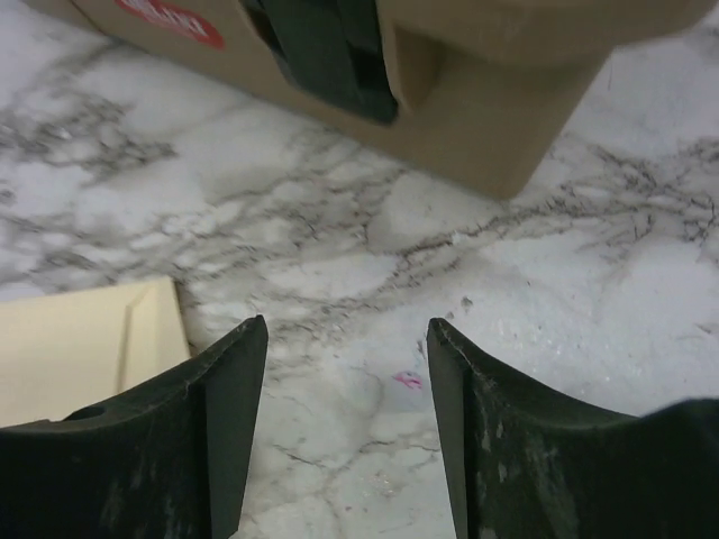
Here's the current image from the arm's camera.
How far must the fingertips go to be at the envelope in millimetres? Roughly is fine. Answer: 212
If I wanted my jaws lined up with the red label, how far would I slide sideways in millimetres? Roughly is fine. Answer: left 94
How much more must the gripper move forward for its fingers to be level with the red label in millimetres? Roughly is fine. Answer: 168
